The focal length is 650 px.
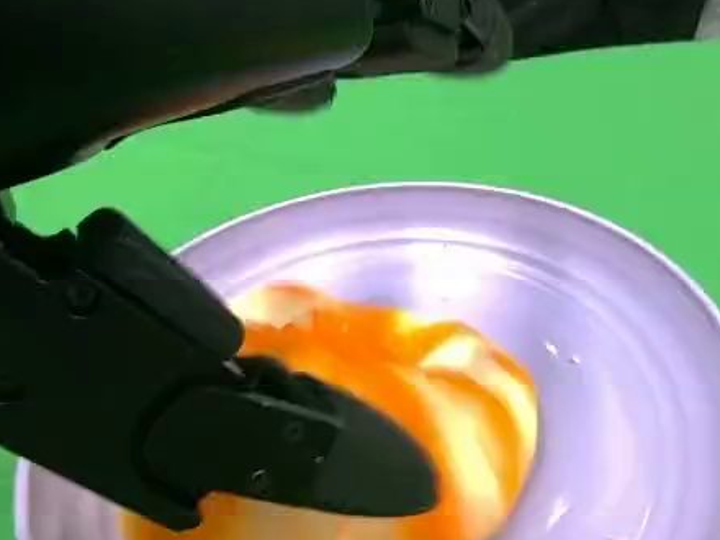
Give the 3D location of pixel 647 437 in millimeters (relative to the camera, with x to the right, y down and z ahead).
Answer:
(80, 47, 180)

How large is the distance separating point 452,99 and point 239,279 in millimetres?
206

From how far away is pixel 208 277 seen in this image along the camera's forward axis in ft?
0.81

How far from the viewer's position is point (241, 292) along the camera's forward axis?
249 mm

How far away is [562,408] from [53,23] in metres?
0.17

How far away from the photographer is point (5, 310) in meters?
0.08

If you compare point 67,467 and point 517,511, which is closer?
point 67,467

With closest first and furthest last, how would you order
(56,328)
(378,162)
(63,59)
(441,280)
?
1. (63,59)
2. (56,328)
3. (441,280)
4. (378,162)

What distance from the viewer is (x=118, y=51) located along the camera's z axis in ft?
0.21

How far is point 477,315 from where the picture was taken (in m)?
0.23

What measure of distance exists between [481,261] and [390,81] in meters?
0.22

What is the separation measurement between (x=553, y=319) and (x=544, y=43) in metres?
0.71

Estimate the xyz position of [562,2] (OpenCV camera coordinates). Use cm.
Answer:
(26.1, -34.7, 80.3)

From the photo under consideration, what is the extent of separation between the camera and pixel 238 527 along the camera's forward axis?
14.2cm

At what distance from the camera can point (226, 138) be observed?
0.38 m

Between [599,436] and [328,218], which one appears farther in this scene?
[328,218]

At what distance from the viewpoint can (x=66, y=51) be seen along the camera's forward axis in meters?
0.06

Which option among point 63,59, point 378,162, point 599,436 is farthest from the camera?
point 378,162

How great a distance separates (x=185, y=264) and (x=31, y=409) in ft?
0.50

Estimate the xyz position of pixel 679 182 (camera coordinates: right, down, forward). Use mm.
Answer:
(149, -41, 292)

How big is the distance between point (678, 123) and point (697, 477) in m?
0.23

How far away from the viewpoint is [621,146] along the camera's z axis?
32.3 cm
